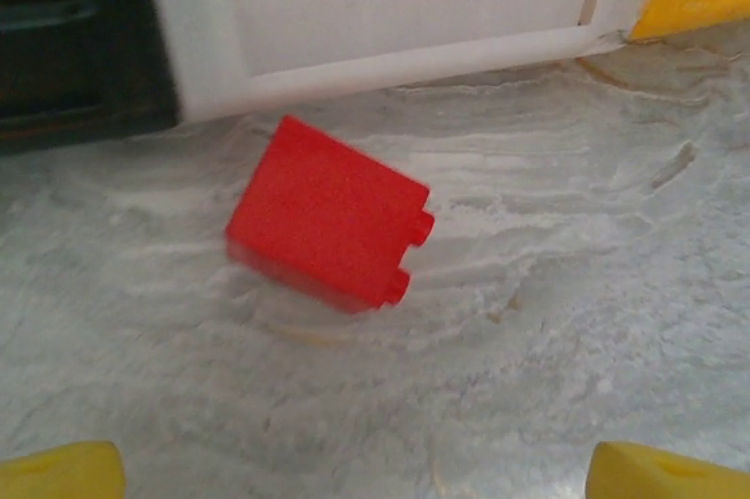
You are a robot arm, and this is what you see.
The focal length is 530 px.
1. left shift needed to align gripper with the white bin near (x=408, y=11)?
no
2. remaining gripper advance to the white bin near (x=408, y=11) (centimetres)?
6.4
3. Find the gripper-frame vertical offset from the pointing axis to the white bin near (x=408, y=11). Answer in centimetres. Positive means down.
-7.4
